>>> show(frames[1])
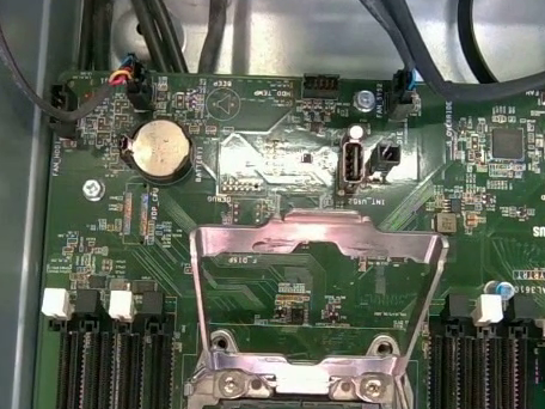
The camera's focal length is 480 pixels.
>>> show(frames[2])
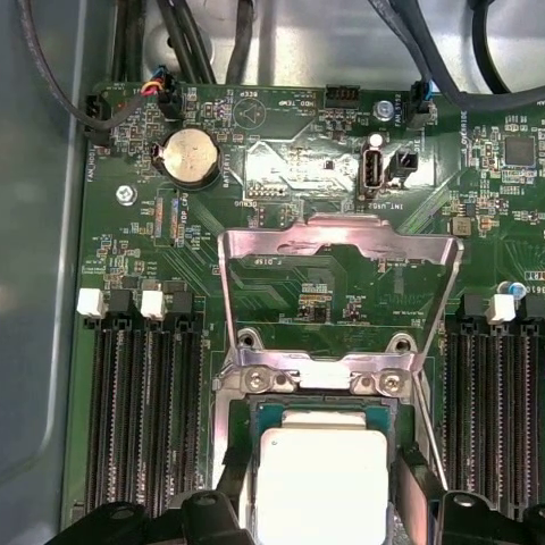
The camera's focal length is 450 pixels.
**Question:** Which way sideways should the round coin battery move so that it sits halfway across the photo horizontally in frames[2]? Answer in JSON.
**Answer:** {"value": "right"}

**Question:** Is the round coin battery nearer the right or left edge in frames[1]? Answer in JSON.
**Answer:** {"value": "left"}

